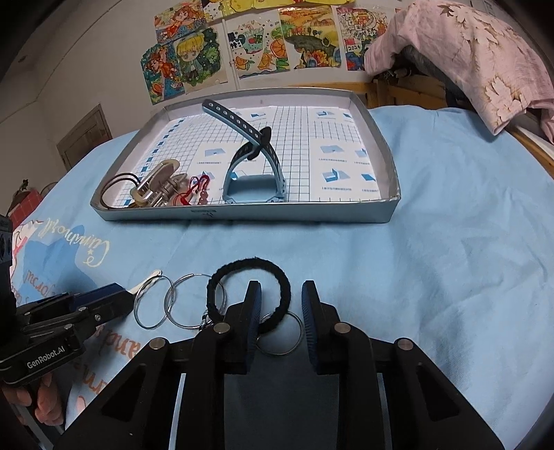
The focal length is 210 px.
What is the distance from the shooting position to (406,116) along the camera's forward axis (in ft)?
0.847

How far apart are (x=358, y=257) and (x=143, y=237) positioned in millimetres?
201

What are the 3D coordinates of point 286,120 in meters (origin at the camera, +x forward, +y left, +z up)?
(0.280, -0.011, 0.165)

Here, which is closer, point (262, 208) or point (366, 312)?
point (366, 312)

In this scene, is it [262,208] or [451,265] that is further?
[262,208]

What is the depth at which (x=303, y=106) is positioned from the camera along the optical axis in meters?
0.307

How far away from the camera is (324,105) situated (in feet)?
0.994

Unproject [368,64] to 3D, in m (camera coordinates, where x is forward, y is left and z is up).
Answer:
(0.647, -0.392, 0.738)

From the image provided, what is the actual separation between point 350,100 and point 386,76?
0.628m

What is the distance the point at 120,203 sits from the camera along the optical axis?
23.0 centimetres

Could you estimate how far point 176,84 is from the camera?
87.2 cm

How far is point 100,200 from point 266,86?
987 millimetres

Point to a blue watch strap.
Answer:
[256, 173]

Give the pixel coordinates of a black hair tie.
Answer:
(219, 275)

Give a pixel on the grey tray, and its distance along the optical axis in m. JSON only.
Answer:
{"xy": [277, 215], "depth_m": 0.171}

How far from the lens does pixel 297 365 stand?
0.093 metres

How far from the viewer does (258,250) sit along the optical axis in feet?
0.534

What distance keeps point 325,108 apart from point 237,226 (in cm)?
25.7

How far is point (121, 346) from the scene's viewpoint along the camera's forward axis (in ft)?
0.338

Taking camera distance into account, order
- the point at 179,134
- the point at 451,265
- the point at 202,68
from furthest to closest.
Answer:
the point at 202,68 > the point at 179,134 > the point at 451,265
